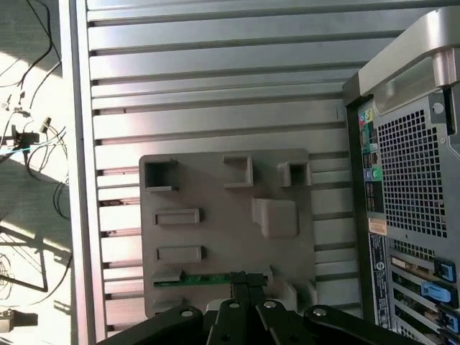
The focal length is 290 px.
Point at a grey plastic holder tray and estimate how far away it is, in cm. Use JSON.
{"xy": [223, 212], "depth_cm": 36.0}
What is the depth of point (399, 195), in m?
0.289
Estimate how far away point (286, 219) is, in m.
0.224
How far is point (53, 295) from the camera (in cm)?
116.5
